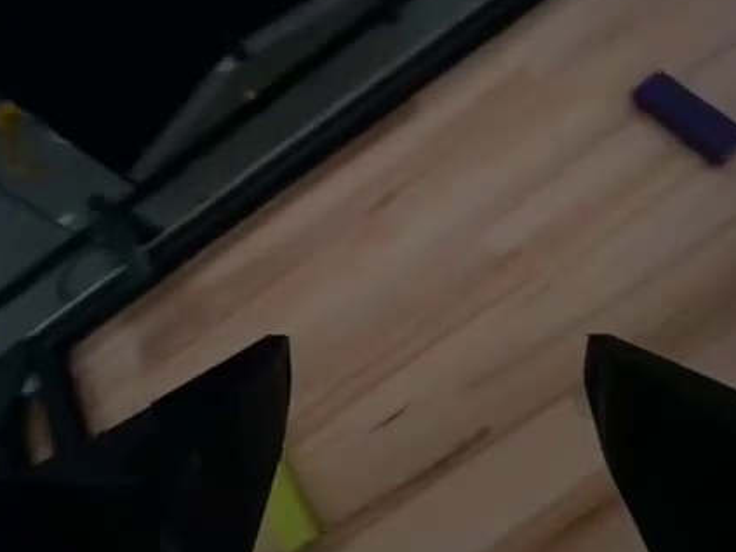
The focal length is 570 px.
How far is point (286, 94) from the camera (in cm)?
166.1
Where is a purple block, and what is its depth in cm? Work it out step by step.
Location: (698, 122)
Endpoints: (645, 81), (735, 152)
Size in the image = sqrt((735 - 645)^2 + (152 - 81)^2) = 115 px
True size ≈ 7.3 cm
Depth = focal length * true size / size in the image = 570 * 7.3 / 115 = 36.2 cm
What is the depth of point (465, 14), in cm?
44.3
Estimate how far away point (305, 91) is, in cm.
164.0
